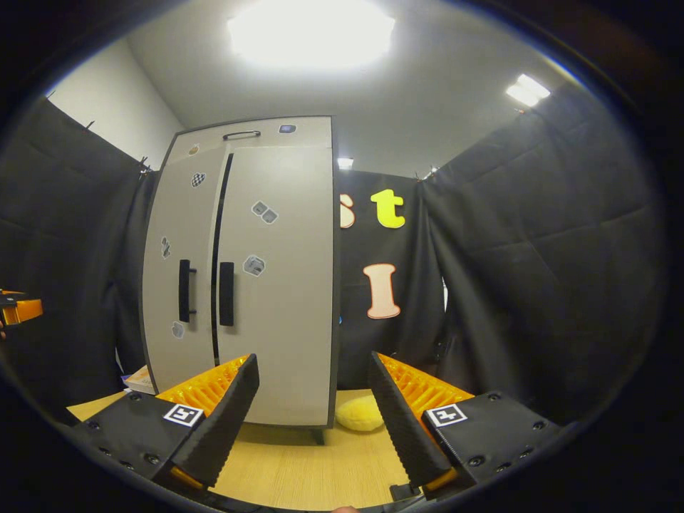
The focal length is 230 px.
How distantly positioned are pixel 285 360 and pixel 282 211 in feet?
1.16

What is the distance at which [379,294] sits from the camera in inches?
45.06

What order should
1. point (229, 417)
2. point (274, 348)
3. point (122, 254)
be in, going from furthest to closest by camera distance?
point (122, 254) > point (274, 348) > point (229, 417)

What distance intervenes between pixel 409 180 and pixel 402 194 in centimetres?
15.8

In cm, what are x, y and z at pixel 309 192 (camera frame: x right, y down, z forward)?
(-6.9, -16.2, 48.0)

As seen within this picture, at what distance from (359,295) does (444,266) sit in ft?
1.58

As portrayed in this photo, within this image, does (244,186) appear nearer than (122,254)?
Yes

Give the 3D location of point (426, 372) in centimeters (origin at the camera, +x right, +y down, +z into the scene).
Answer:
(48.1, 70.3, 103.4)

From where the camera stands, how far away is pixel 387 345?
1.09 m

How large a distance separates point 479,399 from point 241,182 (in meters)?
0.54

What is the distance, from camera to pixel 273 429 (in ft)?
1.51

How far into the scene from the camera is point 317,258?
460 mm

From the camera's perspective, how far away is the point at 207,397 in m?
0.07

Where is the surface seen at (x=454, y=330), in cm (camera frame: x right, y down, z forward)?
(58.7, 42.0, 100.6)

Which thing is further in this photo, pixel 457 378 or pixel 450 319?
pixel 450 319

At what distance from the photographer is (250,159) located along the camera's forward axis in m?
0.46

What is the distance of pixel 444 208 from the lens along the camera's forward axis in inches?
45.27

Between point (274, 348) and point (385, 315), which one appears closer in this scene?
point (274, 348)

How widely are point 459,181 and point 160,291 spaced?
1336 millimetres

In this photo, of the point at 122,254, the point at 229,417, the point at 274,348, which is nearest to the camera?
the point at 229,417

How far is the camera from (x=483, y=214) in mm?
867

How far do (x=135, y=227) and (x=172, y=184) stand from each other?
81.9cm

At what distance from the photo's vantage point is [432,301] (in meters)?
1.13
